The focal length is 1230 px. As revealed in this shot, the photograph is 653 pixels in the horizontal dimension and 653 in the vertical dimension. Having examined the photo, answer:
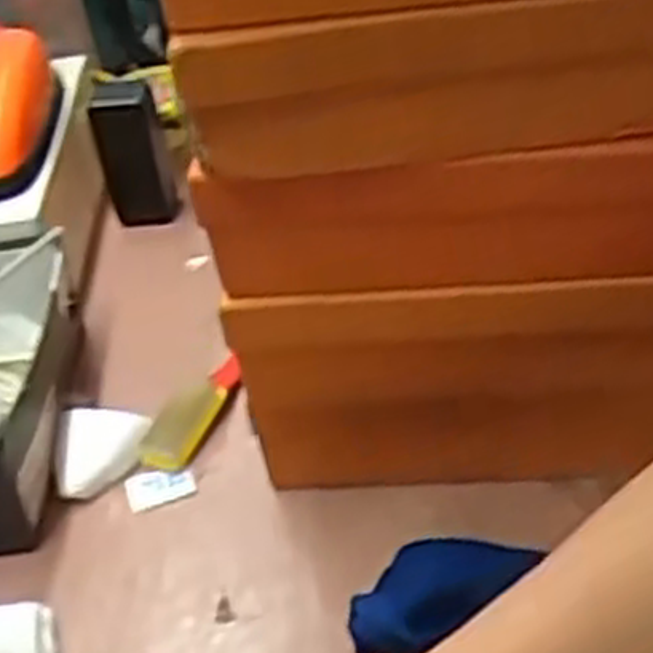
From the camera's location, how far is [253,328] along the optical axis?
75.1cm

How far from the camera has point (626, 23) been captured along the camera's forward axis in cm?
61.8

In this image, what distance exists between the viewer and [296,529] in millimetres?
831

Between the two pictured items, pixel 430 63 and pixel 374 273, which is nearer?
pixel 430 63

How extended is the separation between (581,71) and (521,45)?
3.6 centimetres

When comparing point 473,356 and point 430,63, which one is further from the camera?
point 473,356

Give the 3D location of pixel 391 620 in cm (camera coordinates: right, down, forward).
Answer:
(4.0, 17.6, 73.6)

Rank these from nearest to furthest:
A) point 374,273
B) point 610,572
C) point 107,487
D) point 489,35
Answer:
1. point 610,572
2. point 489,35
3. point 374,273
4. point 107,487

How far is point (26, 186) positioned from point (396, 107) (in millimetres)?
471

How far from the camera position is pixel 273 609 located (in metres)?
0.785

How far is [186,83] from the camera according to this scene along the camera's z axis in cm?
64.4

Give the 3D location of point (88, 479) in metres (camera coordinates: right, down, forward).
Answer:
(-0.168, 0.109, 0.885)

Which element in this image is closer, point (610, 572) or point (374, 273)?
point (610, 572)

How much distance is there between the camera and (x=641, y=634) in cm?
40.6

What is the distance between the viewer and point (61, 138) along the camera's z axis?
1.116 metres

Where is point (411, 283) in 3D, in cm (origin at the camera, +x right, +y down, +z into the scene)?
(5.0, -2.6, 72.5)

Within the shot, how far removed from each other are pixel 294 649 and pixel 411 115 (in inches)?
13.23

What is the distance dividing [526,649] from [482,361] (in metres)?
0.353

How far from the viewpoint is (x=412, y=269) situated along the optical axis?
71.9 cm

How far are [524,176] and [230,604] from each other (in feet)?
1.094

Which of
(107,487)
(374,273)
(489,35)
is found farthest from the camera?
(107,487)

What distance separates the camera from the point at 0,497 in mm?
830

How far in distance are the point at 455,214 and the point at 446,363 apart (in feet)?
0.344
